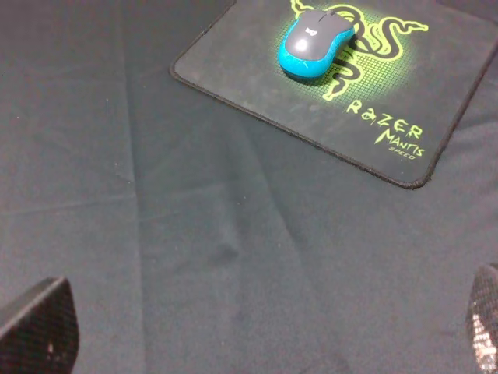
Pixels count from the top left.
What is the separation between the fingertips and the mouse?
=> 0.365m
